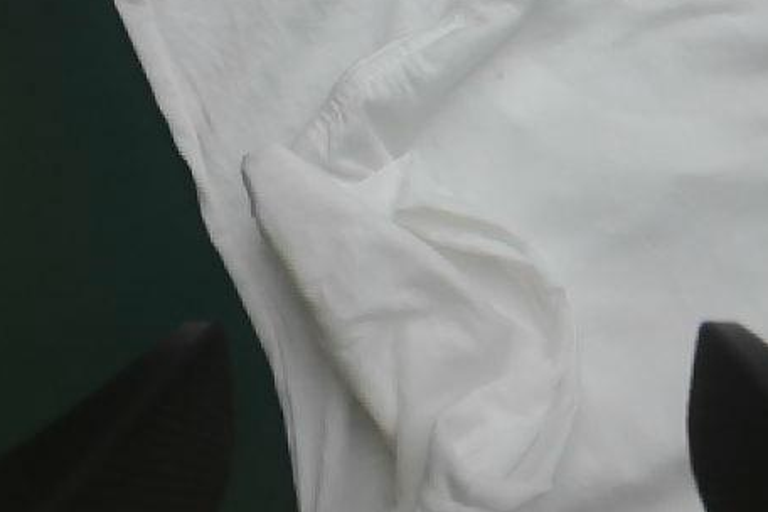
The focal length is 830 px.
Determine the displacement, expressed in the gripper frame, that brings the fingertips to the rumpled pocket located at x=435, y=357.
left 8 mm; down 82 mm; forward 128 mm
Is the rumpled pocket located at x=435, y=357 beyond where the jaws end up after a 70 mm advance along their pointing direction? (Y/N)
Y
